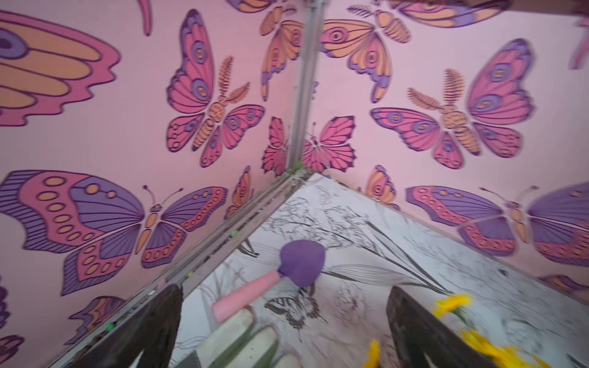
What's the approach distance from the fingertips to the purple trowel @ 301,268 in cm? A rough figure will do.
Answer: 19 centimetres
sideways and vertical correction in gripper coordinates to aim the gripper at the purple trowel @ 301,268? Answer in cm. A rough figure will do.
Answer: 3 centimetres right; 20 centimetres down
